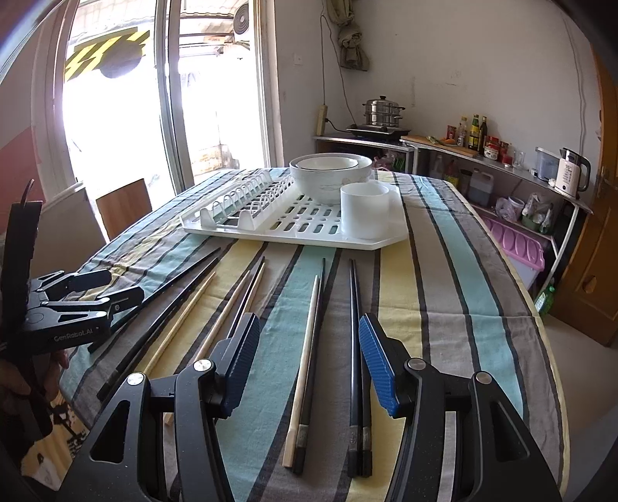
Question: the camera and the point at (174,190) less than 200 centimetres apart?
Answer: Yes

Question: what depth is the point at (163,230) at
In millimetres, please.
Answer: About 404 millimetres

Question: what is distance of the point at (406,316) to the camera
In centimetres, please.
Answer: About 21.7 centimetres

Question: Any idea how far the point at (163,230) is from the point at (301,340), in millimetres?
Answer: About 364 millimetres

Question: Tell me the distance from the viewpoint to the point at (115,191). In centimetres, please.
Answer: About 86.6 centimetres

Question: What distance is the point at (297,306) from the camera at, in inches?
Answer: About 9.4 inches

